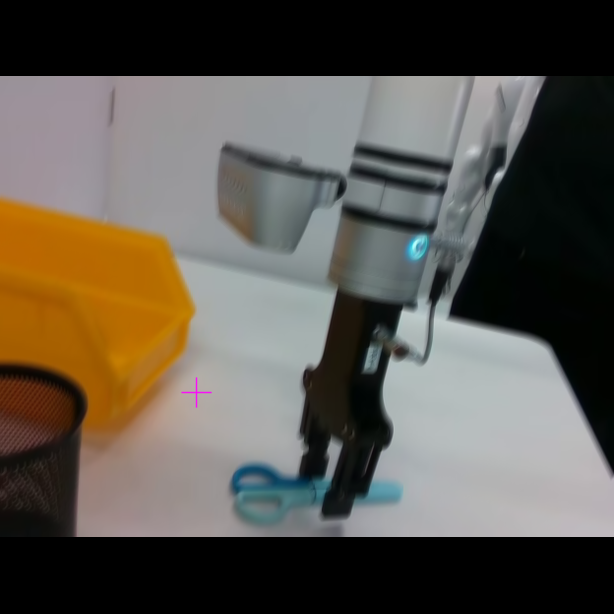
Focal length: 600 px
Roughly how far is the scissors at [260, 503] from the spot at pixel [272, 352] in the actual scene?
8.9 inches
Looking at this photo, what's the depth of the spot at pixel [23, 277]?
15.5 inches
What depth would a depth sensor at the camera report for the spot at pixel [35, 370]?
12.6 inches
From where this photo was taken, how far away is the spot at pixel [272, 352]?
24.3 inches
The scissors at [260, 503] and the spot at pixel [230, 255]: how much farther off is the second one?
17.9 inches
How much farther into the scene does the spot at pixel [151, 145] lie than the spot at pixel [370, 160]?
19.8 inches
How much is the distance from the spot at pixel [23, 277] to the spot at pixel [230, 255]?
18.7 inches
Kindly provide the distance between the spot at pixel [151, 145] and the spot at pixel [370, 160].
22.6 inches
